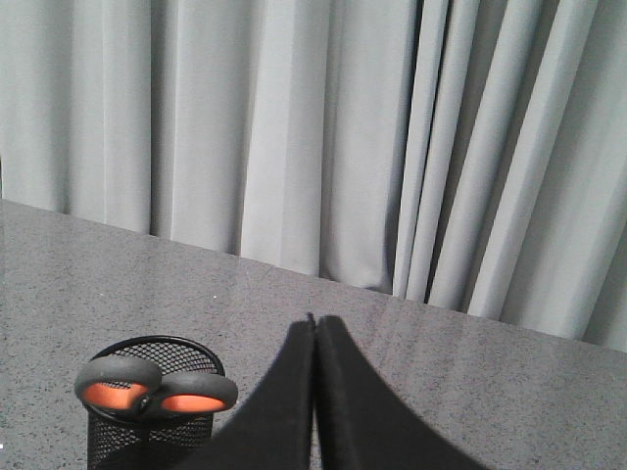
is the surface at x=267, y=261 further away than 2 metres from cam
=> No.
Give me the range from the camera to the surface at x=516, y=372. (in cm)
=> The camera is 56.3 centimetres from the surface at x=516, y=372.
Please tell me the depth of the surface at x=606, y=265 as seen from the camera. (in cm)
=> I'd estimate 63.9 centimetres.
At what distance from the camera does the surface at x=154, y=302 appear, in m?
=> 0.587 metres or so.
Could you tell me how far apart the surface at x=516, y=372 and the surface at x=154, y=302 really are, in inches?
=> roughly 17.3 inches
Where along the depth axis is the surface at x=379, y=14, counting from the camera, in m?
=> Looks like 0.640 metres.
